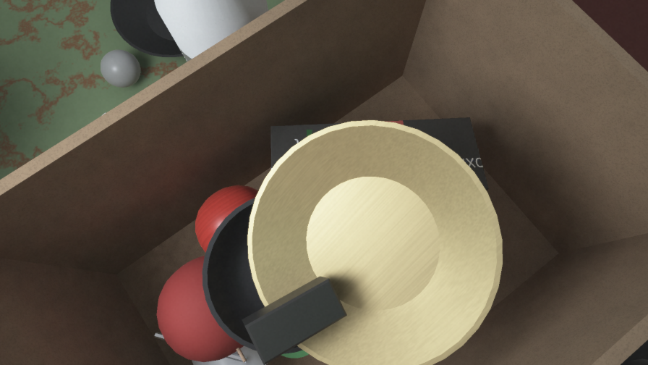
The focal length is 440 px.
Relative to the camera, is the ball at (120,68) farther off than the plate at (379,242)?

Yep

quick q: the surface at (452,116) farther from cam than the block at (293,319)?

Yep

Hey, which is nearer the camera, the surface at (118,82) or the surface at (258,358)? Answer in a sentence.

Comparing how far the surface at (118,82) and the surface at (258,358) are from the camera, the nearer is the surface at (258,358).

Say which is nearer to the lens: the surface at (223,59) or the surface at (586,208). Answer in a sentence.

Of the two, the surface at (223,59) and the surface at (586,208), the one nearest the camera is the surface at (223,59).

